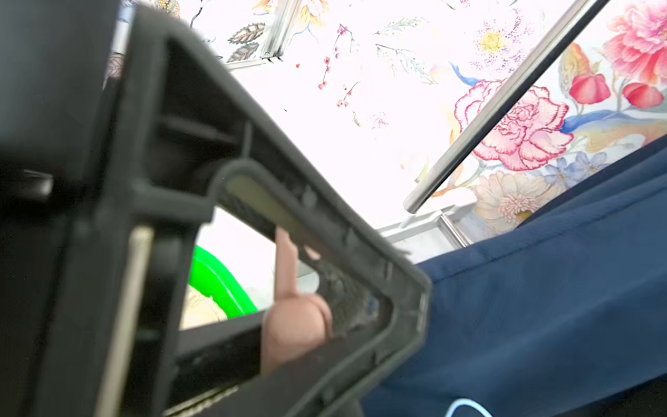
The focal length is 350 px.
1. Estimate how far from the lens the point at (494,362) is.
230 millimetres.
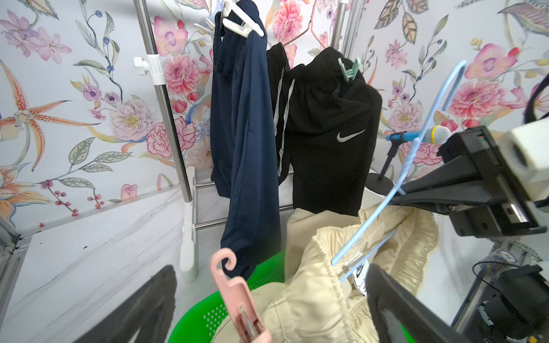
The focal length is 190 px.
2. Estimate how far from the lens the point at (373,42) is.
773 millimetres.
